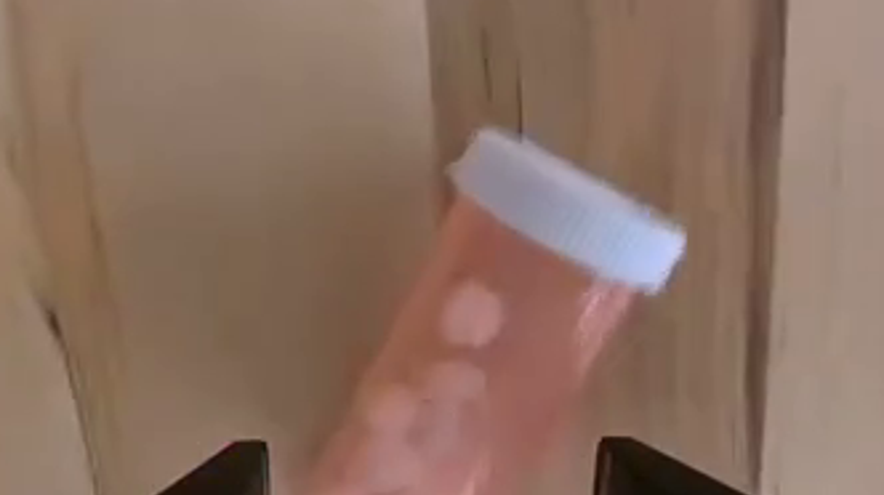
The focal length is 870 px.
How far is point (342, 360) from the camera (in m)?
0.122
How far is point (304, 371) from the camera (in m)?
0.122
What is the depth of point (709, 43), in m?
0.108
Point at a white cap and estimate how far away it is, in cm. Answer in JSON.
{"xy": [568, 211], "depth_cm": 10.2}
